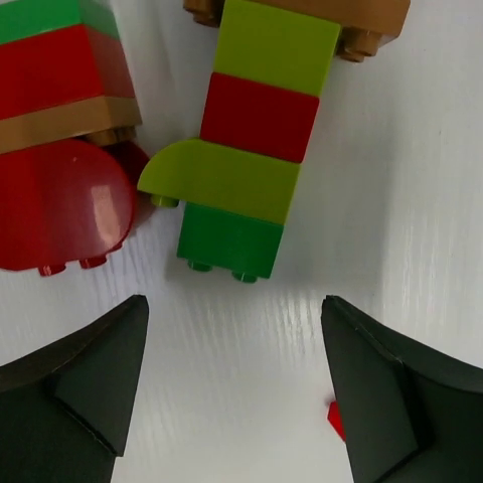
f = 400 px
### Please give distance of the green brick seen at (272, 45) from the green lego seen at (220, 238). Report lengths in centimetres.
That's roughly 5.7 cm.

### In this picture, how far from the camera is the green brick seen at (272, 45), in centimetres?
Maybe 10.7 cm.

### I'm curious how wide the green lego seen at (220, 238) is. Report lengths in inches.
roughly 0.7 in

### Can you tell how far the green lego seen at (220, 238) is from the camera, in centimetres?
It's 12.6 cm away.

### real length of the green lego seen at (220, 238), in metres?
Probably 0.031 m.

